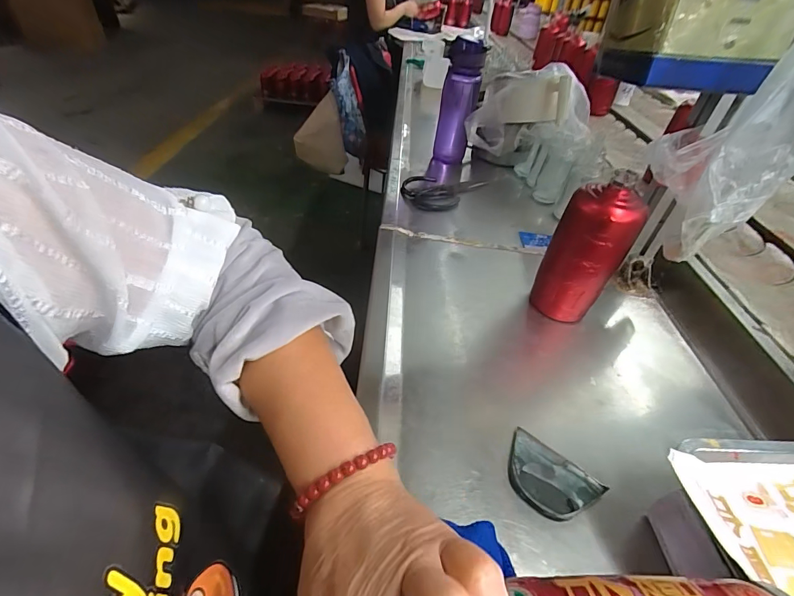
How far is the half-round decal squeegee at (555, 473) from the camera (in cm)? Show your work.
Opposite edges: (513, 432), (604, 494)
True span ≈ 9.5 cm
Span in the image = √((604 - 513)² + (494 - 432)²) = 110 px
Focal length ≈ 390 px
Distance from the camera = focal length × true span / span in the image = 390 × 9.5 / 110 = 33.7 cm
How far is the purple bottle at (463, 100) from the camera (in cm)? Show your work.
Opposite edges: (469, 39), (446, 164)
True span ≈ 26.0 cm
Span in the image = √((469 - 446)² + (164 - 39)²) = 127 px
Distance from the camera = focal length × true span / span in the image = 390 × 26.0 / 127 = 79.8 cm
